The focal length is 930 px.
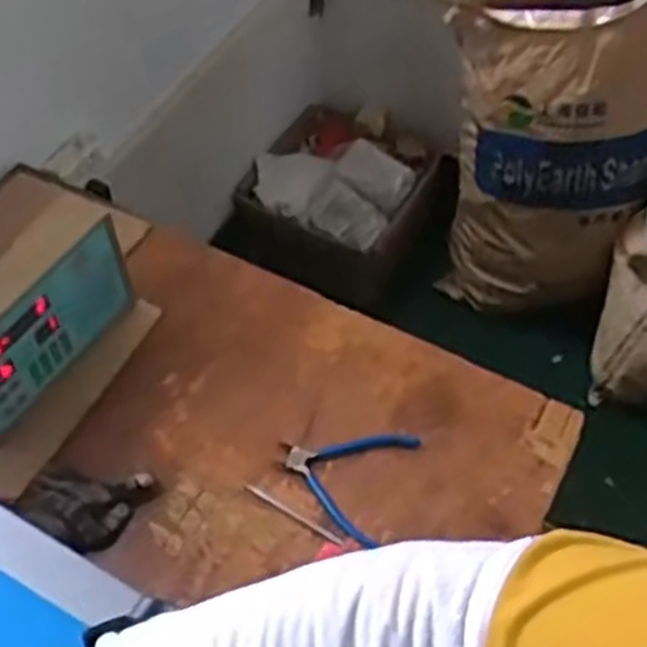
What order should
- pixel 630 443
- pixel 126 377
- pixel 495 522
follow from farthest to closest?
pixel 630 443 → pixel 126 377 → pixel 495 522

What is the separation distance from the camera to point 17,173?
3.865 ft

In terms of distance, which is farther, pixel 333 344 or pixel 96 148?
pixel 96 148

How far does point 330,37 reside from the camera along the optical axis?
5.752 feet

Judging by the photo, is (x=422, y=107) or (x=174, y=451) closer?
(x=174, y=451)

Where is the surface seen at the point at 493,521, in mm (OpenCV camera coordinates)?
(167, 196, 913)

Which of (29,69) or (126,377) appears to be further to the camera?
(29,69)

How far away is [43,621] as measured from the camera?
0.637m

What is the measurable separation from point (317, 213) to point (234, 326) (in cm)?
72.3

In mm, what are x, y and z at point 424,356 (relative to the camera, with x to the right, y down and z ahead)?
(110, 36, 1011)

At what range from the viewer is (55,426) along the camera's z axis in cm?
97.1

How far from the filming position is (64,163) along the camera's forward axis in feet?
4.196

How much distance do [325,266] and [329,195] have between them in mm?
148

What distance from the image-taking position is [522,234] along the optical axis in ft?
5.227

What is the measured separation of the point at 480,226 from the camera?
169.1cm

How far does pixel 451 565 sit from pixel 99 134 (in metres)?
1.074

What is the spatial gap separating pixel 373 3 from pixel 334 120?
254 mm

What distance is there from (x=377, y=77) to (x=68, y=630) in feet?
4.430

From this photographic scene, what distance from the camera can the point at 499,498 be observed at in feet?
3.043

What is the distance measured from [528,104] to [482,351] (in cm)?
63.8

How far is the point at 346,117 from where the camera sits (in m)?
1.832

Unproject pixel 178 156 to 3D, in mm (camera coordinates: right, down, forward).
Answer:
(-292, -336, 1888)

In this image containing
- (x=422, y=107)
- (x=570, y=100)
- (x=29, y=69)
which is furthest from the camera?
(x=422, y=107)
